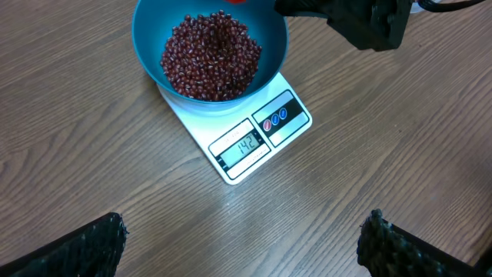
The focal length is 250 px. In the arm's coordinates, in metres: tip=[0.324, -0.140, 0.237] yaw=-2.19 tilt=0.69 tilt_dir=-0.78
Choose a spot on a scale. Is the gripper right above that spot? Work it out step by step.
Scale: pixel (241, 133)
Spot straight below the gripper: (221, 205)
Offset right in the picture: about 0.023 m
Offset up in the picture: about 0.093 m
Picture right, in the arm's axes = (cos(yaw), sin(yaw)) = (cos(-2.19), sin(-2.19)) = (-0.580, -0.814)
Picture up, in the arm's axes = (-sin(yaw), cos(yaw)) = (0.814, -0.580)
Move = offset right * picture right + offset up * picture up = 0.023 * (-0.580, -0.814) + 0.093 * (0.814, -0.580) = (0.062, -0.073) m
Goal = tip + move = (0.324, -0.140) + (0.062, -0.073) = (0.386, -0.213) m
Distance to move = sqrt(0.062^2 + (-0.073)^2) = 0.096 m
Lined up (within 0.02 m)? 0.096 >= 0.02, so no
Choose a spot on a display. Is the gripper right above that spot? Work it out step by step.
Display: pixel (238, 151)
Spot straight below the gripper: (221, 205)
Offset right in the picture: about 0.019 m
Offset up in the picture: about 0.069 m
Picture right, in the arm's axes = (cos(yaw), sin(yaw)) = (cos(-2.19), sin(-2.19)) = (-0.580, -0.814)
Picture up, in the arm's axes = (-sin(yaw), cos(yaw)) = (0.814, -0.580)
Move = offset right * picture right + offset up * picture up = 0.019 * (-0.580, -0.814) + 0.069 * (0.814, -0.580) = (0.045, -0.055) m
Goal = tip + move = (0.324, -0.140) + (0.045, -0.055) = (0.369, -0.195) m
Distance to move = sqrt(0.045^2 + (-0.055)^2) = 0.071 m
Lined up (within 0.02 m)? 0.071 >= 0.02, so no
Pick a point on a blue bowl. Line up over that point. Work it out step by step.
Blue bowl: pixel (159, 15)
Spot straight below the gripper: (221, 205)
Offset right in the picture: about -0.084 m
Offset up in the picture: about 0.218 m
Picture right, in the arm's axes = (cos(yaw), sin(yaw)) = (cos(-2.19), sin(-2.19)) = (-0.580, -0.814)
Picture up, in the arm's axes = (-sin(yaw), cos(yaw)) = (0.814, -0.580)
Move = offset right * picture right + offset up * picture up = -0.084 * (-0.580, -0.814) + 0.218 * (0.814, -0.580) = (0.226, -0.058) m
Goal = tip + move = (0.324, -0.140) + (0.226, -0.058) = (0.550, -0.198) m
Distance to move = sqrt(0.226^2 + (-0.058)^2) = 0.233 m
Lined up to begin with (within 0.02 m)? 0.233 >= 0.02, so no
